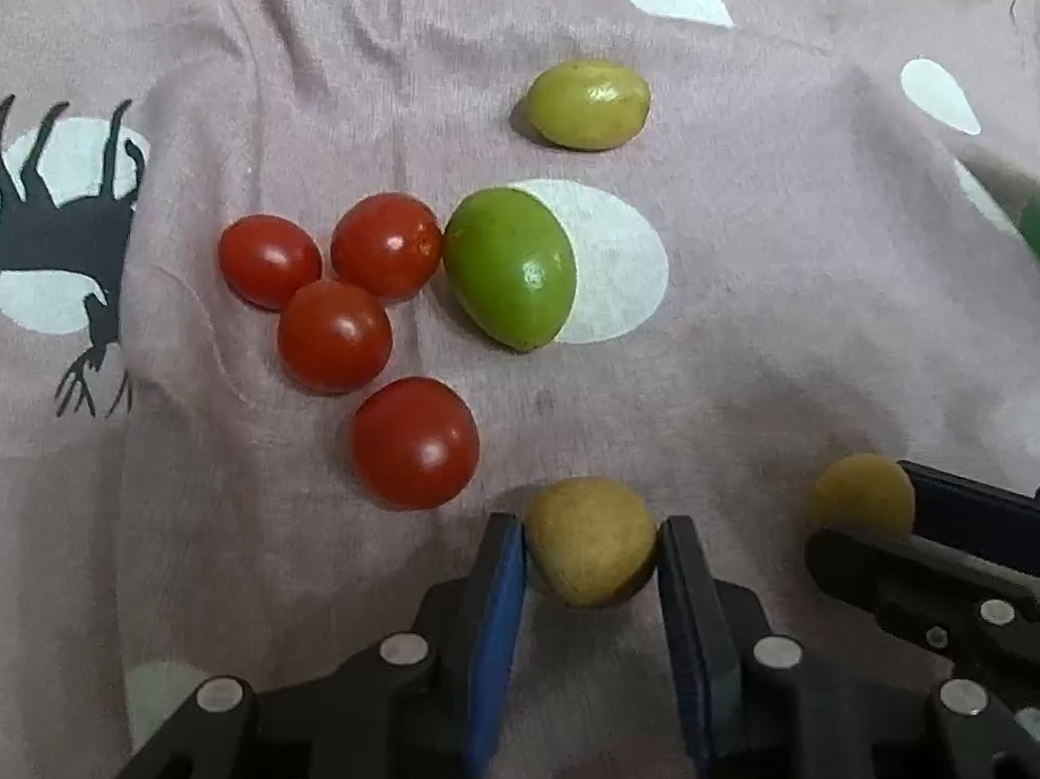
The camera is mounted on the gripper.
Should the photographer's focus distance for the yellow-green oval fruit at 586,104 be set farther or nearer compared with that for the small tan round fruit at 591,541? farther
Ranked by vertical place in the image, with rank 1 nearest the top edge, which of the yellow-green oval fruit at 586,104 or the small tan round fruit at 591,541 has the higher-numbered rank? the small tan round fruit
